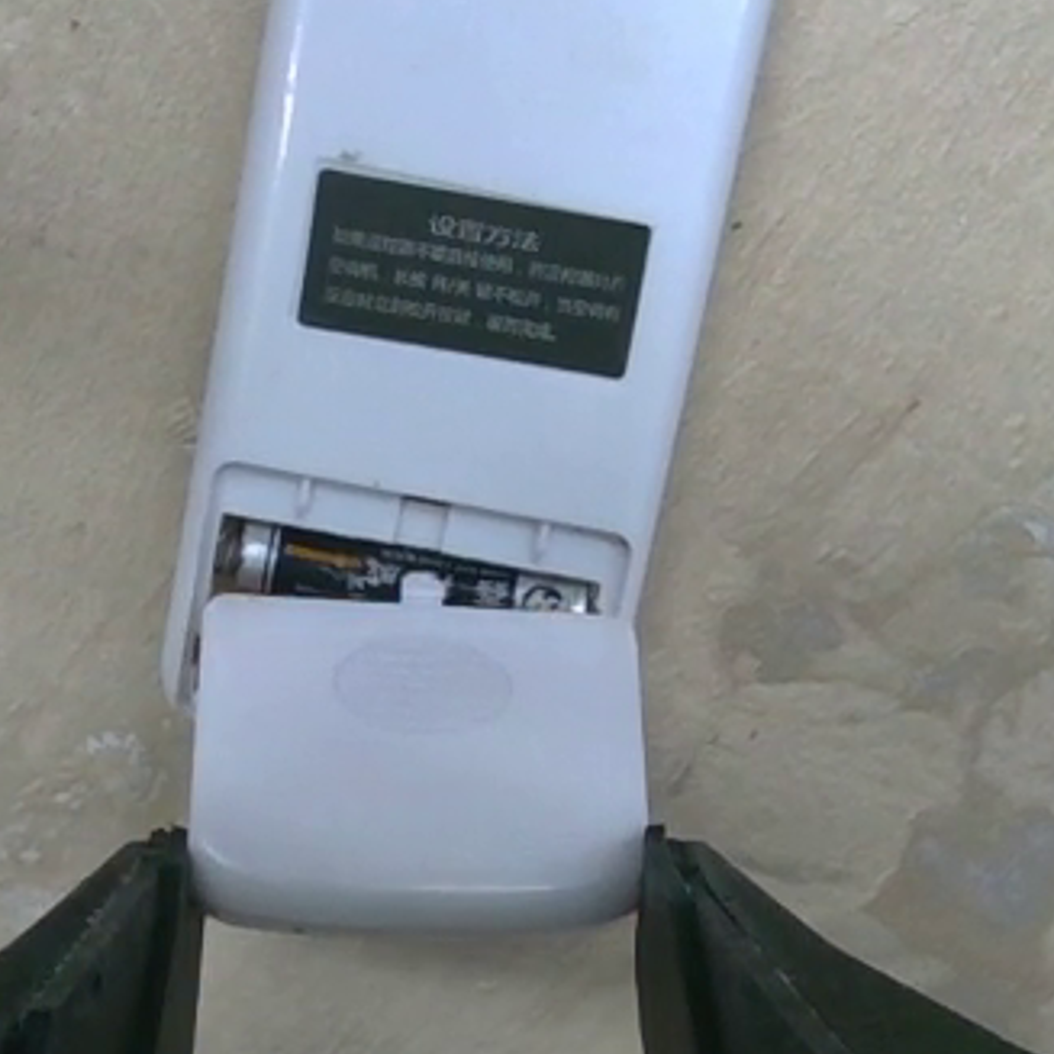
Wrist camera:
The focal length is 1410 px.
<question>To put the dark battery at the battery cover at x=420, y=730, which way in the frame must it move? Answer with up or down.</question>
<answer>Down.</answer>
<question>right or left: to end up in the horizontal centre of the frame, which way does the dark battery move?</question>
<answer>Right.</answer>
<question>Would the battery cover at x=420, y=730 be too wide to fit between fingers spread 10cm apart? Answer yes or no.</question>
<answer>No.</answer>
